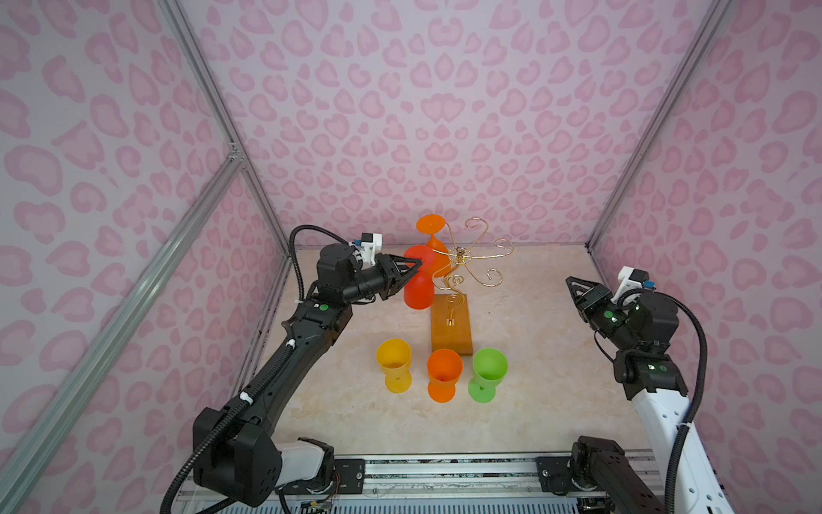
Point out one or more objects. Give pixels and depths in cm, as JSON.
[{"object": "yellow wine glass", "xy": [394, 355], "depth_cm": 83.3}, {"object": "gold wire glass rack", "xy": [462, 255], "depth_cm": 76.5}]
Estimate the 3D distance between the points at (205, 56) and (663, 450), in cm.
121.1
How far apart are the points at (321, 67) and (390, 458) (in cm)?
98.7
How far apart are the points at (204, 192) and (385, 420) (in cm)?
74.1
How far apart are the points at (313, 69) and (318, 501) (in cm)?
102.9
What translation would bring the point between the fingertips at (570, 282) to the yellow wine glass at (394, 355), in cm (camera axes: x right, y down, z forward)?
-41.2, 19.4, 10.1
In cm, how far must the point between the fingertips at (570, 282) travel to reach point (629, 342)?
18.9
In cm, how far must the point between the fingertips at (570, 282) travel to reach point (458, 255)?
26.3
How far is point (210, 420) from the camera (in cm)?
40.5
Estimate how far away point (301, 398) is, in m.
0.871
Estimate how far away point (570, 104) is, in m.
0.875
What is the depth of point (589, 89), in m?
0.850
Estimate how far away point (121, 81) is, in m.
0.606
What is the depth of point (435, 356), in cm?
77.3
